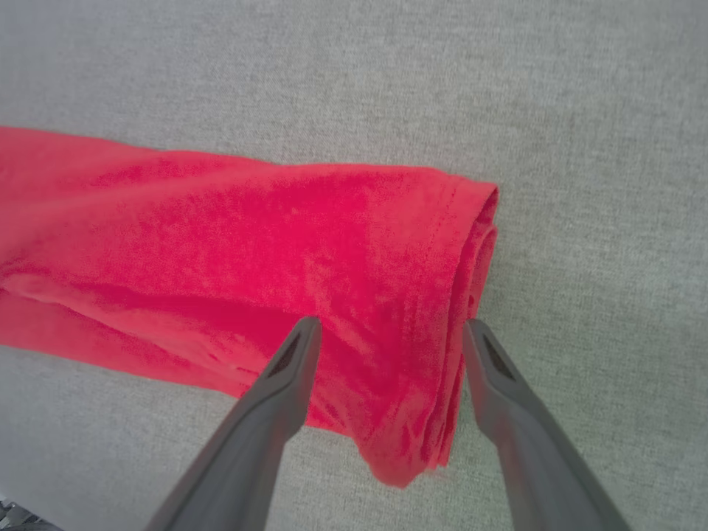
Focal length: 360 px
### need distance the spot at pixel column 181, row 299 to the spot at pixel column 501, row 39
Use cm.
19.0

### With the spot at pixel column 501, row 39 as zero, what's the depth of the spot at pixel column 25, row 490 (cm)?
6.4

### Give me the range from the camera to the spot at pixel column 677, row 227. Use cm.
13.1

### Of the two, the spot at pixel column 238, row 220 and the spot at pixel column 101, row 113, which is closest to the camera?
spot at pixel column 238, row 220

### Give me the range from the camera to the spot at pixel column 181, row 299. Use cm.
17.4

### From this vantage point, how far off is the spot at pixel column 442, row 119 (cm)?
16.2

